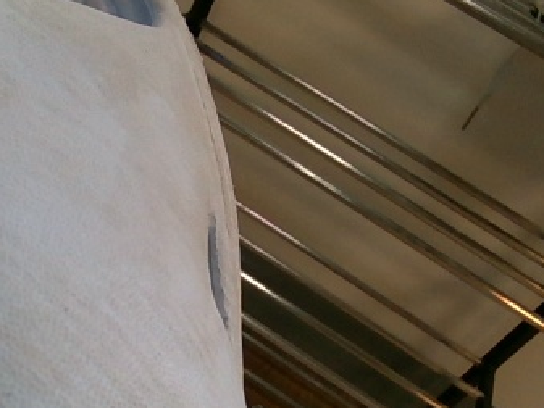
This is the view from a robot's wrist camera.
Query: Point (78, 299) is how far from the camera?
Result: 6.0 cm
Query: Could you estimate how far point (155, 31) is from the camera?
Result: 10.0 cm
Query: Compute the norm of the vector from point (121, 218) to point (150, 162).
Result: 1.2 cm
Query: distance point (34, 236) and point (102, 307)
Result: 1.0 cm
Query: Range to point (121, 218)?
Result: 6.9 cm
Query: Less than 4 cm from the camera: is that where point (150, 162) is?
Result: no
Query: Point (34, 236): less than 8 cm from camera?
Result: yes
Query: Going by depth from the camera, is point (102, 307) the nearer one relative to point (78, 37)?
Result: yes
